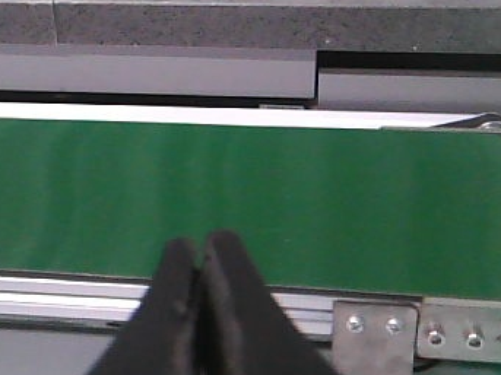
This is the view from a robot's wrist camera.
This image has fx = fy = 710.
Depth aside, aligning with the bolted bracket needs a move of 0.07 metres right and 0.13 metres down.
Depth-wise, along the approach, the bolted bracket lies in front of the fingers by 0.14 metres.
